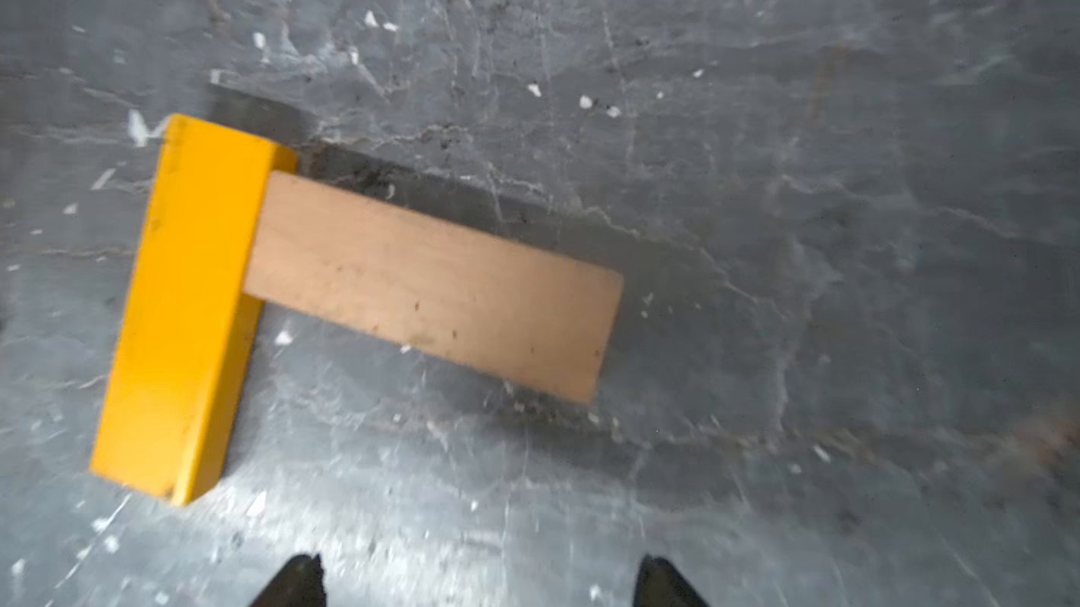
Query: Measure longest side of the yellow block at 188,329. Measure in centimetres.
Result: 9.0
